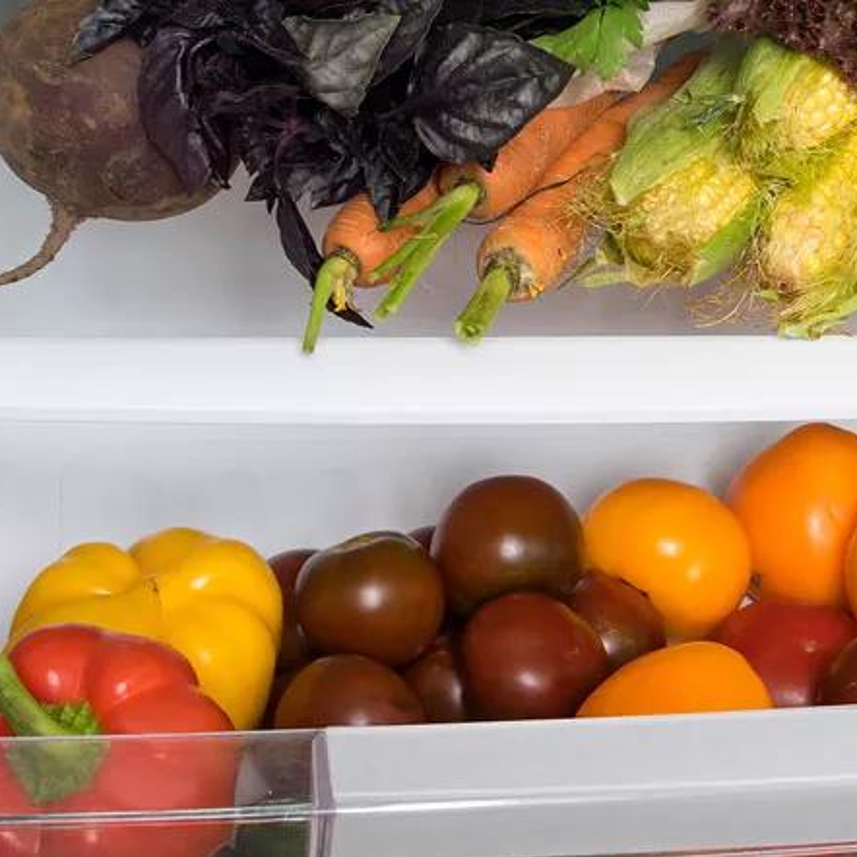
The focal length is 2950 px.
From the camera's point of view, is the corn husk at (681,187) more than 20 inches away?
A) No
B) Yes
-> B) Yes
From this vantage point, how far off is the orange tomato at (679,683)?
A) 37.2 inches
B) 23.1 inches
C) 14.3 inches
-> A) 37.2 inches
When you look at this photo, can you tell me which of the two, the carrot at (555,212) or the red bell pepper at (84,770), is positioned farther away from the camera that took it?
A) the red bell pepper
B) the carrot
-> B) the carrot
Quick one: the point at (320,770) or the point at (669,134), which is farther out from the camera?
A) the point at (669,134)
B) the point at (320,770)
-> A) the point at (669,134)
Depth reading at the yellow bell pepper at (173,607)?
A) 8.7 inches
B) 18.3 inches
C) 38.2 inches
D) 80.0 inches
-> C) 38.2 inches
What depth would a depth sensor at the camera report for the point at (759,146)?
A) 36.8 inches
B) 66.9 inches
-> A) 36.8 inches
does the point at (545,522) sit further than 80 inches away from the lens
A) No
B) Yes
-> A) No
